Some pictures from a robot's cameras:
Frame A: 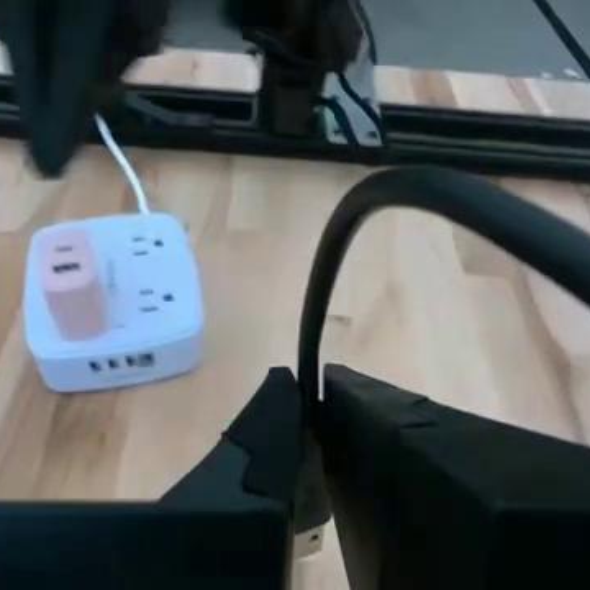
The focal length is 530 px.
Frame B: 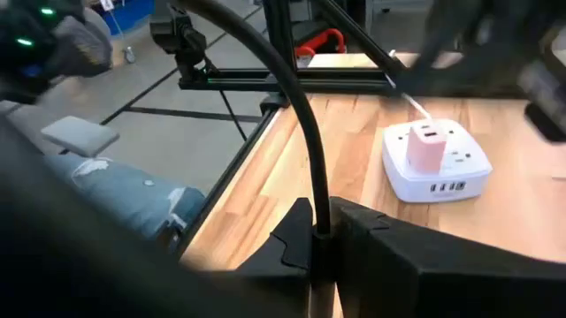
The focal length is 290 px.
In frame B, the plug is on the right.
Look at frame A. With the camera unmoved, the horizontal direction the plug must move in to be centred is right.
